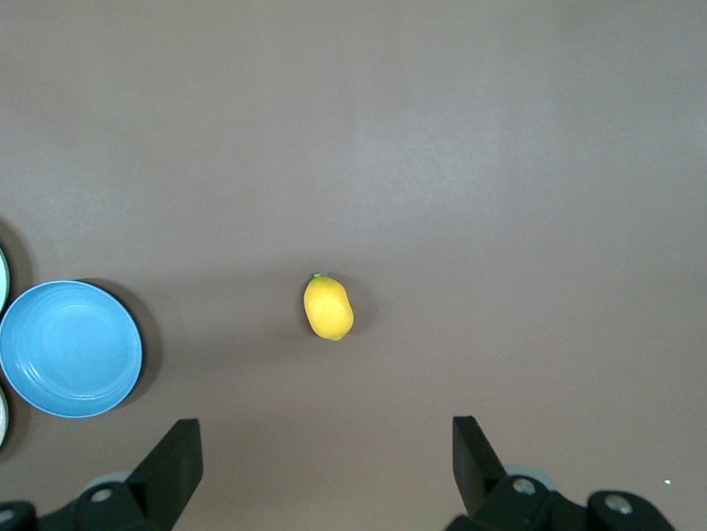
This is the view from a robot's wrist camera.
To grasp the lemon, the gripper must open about 2.2 inches.
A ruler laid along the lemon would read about 3.7 inches.
